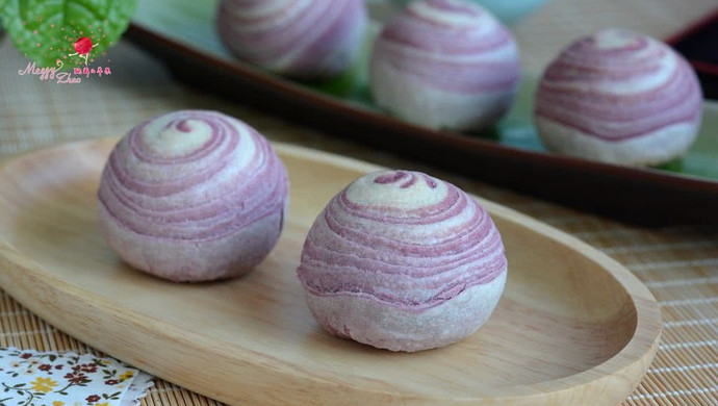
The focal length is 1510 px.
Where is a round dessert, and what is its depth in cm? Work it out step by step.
Location: (402, 262)
Edges: (302, 260), (506, 264)
Apparent size = √((506 - 302)² + (264 - 260)²) = 204 px
Physical size ≈ 5.5 cm
Distance from the camera = focal length · physical size / apparent size = 1510 · 5.5 / 204 = 40.7 cm
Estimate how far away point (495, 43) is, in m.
0.562
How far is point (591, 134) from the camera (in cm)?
52.6
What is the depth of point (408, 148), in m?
0.562
